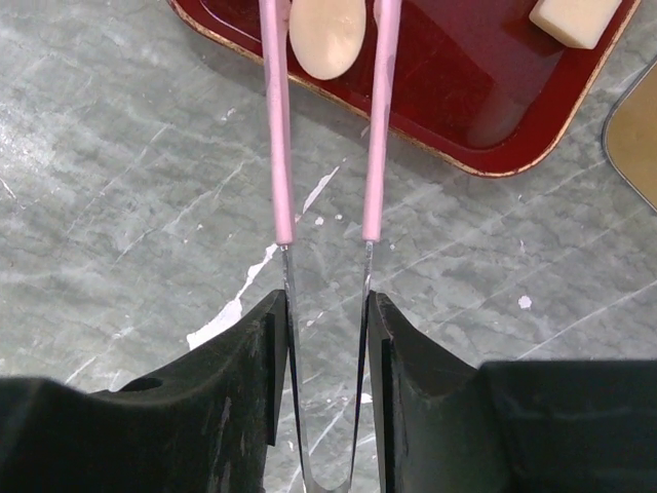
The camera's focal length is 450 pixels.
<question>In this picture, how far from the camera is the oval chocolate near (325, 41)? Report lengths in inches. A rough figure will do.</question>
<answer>Somewhere near 6 in.</answer>
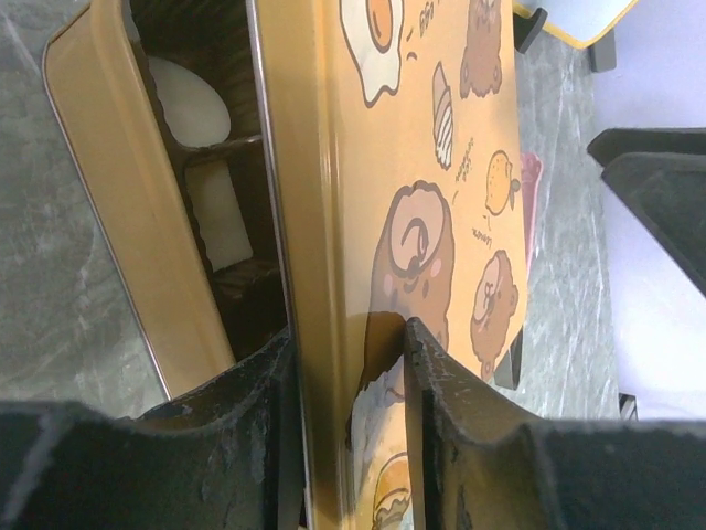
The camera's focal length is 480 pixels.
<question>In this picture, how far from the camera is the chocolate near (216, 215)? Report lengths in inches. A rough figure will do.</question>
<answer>Somewhere near 7 in.</answer>
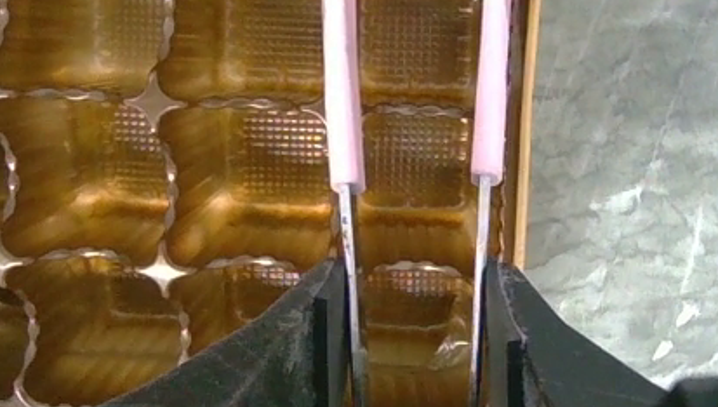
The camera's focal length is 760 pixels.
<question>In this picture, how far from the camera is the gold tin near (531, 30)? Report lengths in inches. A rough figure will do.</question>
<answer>Somewhere near 7 in.</answer>
